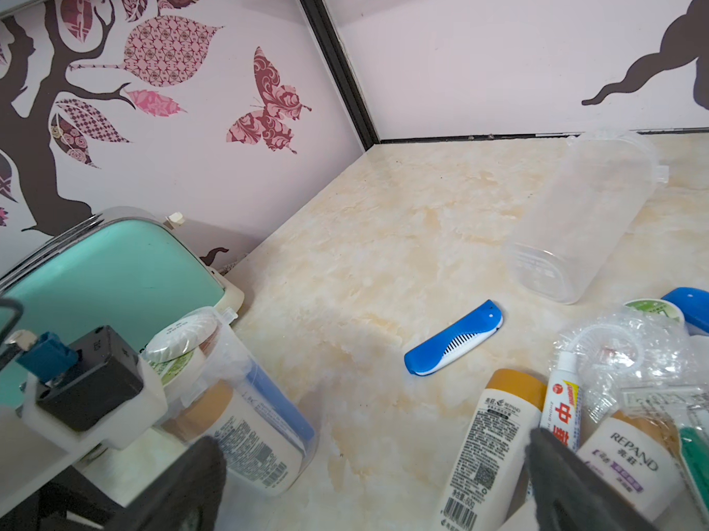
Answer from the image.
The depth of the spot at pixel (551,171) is 429 millimetres.
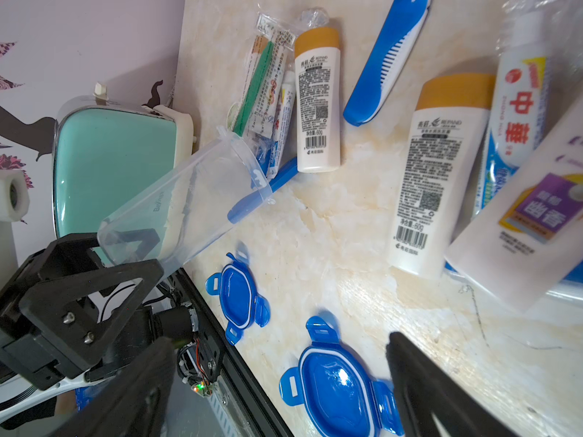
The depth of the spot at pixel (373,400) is 214 millimetres.
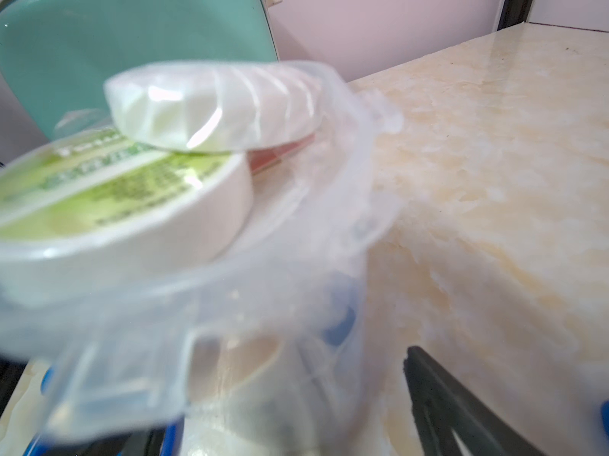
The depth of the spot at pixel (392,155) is 268 millimetres.
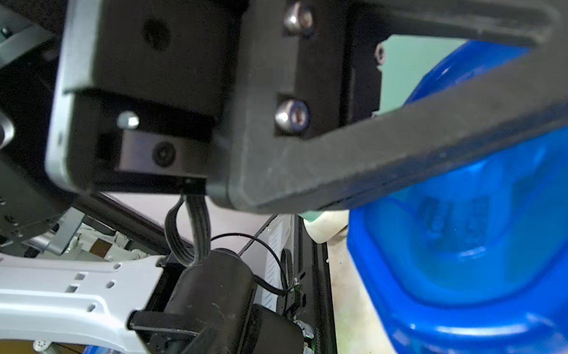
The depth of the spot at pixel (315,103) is 75 millimetres.
